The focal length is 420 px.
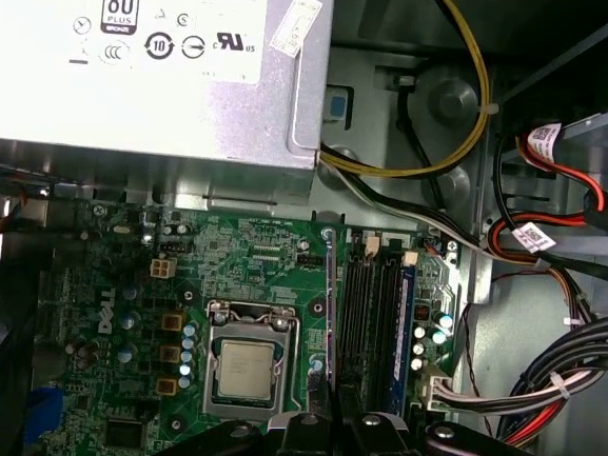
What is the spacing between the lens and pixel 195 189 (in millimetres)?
208

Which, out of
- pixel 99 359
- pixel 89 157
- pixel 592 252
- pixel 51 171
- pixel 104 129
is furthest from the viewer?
pixel 99 359

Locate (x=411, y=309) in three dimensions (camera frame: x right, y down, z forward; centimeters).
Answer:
(5.3, 4.0, 20.6)

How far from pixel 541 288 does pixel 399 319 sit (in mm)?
102

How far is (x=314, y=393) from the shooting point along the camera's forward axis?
0.466ft

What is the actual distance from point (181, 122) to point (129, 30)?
0.026m

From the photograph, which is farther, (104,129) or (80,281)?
(80,281)

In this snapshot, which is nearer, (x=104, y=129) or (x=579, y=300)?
(x=104, y=129)

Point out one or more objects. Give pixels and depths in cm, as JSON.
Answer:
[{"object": "processor socket", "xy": [247, 369], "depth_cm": 23.3}, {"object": "grey power supply", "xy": [129, 77], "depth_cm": 10.0}]

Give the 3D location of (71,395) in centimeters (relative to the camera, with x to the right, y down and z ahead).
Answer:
(-13.4, 9.6, 23.8)

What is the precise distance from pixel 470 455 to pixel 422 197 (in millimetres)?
176

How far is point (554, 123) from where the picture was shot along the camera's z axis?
183 millimetres

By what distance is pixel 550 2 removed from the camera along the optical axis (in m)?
0.176

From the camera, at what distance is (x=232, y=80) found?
101 millimetres

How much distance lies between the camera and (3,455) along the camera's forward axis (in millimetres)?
176

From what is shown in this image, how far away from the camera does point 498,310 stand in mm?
256

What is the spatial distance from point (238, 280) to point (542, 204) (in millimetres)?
185

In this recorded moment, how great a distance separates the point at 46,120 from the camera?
0.329ft
